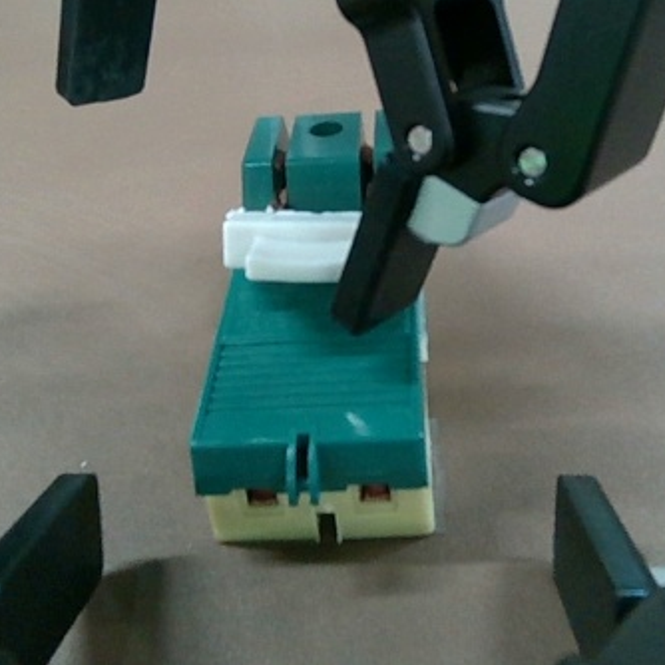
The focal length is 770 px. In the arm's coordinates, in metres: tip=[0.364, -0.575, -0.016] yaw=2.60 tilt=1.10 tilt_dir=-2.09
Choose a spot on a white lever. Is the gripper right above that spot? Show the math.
White lever: at (291, 243)
Spot straight below the gripper: (326, 521)
Offset right in the image ≈ -0.004 m
Offset up in the image ≈ 0.028 m
Image right, in the arm's axes = (cos(yaw), sin(yaw)) = (cos(2.60), sin(2.60)) = (-0.857, 0.516)
Image up, in the arm's axes = (-sin(yaw), cos(yaw)) = (-0.516, -0.857)
Move = offset right × image right + offset up × image up = -0.004 × (-0.857, 0.516) + 0.028 × (-0.516, -0.857) = (-0.011, -0.026) m
New position = tip + move = (0.364, -0.575) + (-0.011, -0.026) = (0.353, -0.601) m
Length of the move = √((-0.011)² + (-0.026)²) = 0.028 m
Lined up (within 0.02 m)? 0.028 ≥ 0.02, so no
